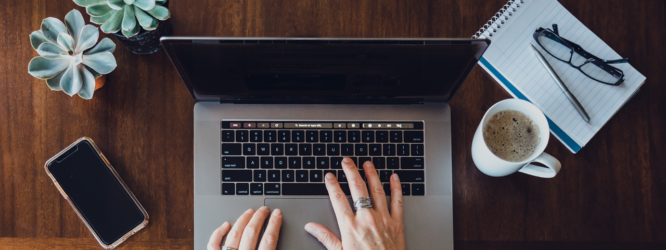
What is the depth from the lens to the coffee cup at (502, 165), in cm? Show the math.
Edge pixels: (474, 163), (560, 163)
Real size across the view ≈ 15.9 cm
Apparent size = 560 - 474 = 86 px
Focal length ≈ 370 px
Distance from the camera = focal length · real size / apparent size = 370 · 15.9 / 86 = 68.4 cm
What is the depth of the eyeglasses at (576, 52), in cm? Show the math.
Edge pixels: (533, 32), (624, 76)
Real size across the view ≈ 21.4 cm
Apparent size = √((624 - 533)² + (76 - 32)²) = 101 px
Distance from the camera = focal length · real size / apparent size = 370 · 21.4 / 101 = 78.4 cm
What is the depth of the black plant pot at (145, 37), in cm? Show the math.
Edge pixels: (117, 39), (170, 25)
Real size across the view ≈ 11.3 cm
Apparent size = √((170 - 117)² + (39 - 25)²) = 55 px
Distance from the camera = focal length · real size / apparent size = 370 · 11.3 / 55 = 76.0 cm
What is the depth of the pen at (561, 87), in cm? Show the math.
Edge pixels: (530, 44), (589, 121)
Real size across the view ≈ 20.3 cm
Apparent size = √((589 - 530)² + (121 - 44)²) = 97 px
Distance from the camera = focal length · real size / apparent size = 370 · 20.3 / 97 = 77.4 cm
